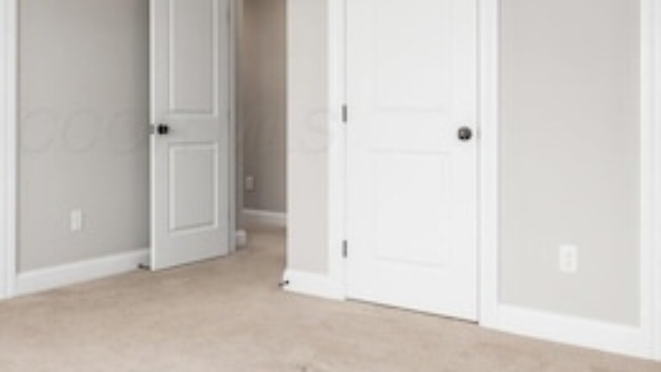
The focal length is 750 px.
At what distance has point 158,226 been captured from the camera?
4.72 meters

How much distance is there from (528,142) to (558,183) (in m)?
0.22

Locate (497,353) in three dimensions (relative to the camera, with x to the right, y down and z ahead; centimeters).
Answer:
(66, 69, 343)

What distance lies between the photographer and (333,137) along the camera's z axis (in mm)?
4224

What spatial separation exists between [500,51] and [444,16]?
34 centimetres

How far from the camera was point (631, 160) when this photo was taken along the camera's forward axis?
11.5 feet

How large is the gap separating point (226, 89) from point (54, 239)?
1.70 m

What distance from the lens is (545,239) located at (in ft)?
12.2

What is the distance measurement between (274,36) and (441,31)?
3.30m

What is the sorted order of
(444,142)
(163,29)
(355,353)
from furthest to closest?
(163,29) > (444,142) > (355,353)

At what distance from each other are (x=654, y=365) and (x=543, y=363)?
44 cm

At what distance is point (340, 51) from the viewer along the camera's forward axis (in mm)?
4137

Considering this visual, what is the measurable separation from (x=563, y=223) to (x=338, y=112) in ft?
4.10

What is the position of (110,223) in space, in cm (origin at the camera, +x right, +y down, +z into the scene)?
(-141, 24, 459)

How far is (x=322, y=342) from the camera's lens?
3413 mm

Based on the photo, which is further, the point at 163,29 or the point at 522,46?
the point at 163,29

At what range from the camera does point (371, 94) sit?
408 centimetres

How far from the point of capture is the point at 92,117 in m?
4.42

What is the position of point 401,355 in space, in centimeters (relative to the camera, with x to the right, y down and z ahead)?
(26, 70, 331)

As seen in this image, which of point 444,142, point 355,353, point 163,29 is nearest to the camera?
point 355,353

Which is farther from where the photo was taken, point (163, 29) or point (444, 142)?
point (163, 29)

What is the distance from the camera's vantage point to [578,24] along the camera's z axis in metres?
3.56
